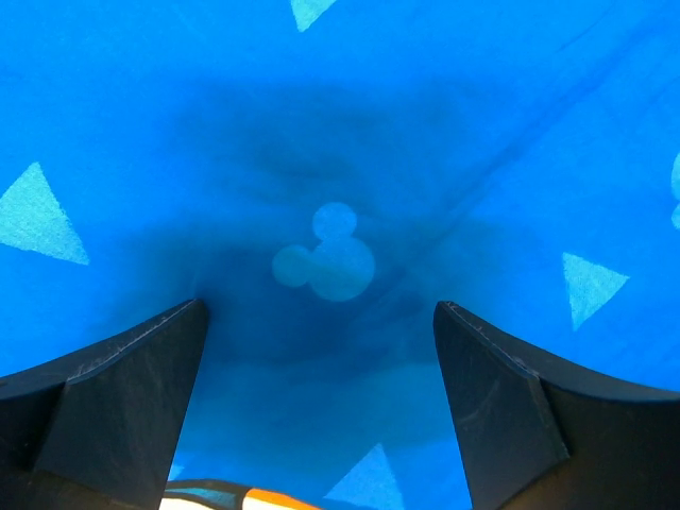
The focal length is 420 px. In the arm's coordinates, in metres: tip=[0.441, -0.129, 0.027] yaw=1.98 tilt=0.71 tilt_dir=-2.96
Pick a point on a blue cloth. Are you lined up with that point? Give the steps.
Blue cloth: at (299, 165)
Spot straight below the gripper: (319, 308)
Error right in the picture ≈ -0.007 m
Error up in the picture ≈ 0.050 m
Picture right, in the arm's axes = (cos(yaw), sin(yaw)) = (cos(1.98), sin(1.98)) = (-0.398, 0.917)
Picture up, in the arm's axes = (-sin(yaw), cos(yaw)) = (-0.917, -0.398)
Move = error right × picture right + error up × picture up = -0.007 × (-0.398, 0.917) + 0.050 × (-0.917, -0.398) = (-0.043, -0.026) m
New position = tip + move = (0.441, -0.129) + (-0.043, -0.026) = (0.398, -0.155) m
Length of the move = √((-0.043)² + (-0.026)²) = 0.050 m
Lined up (within 0.02 m)? 0.050 ≥ 0.02, so no
